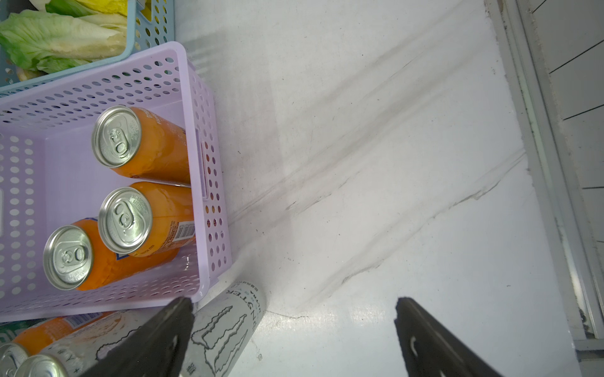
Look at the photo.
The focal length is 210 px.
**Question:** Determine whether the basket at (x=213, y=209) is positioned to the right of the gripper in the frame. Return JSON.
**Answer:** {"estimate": false}

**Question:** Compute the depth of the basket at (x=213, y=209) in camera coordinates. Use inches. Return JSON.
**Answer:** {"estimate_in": 9.6}

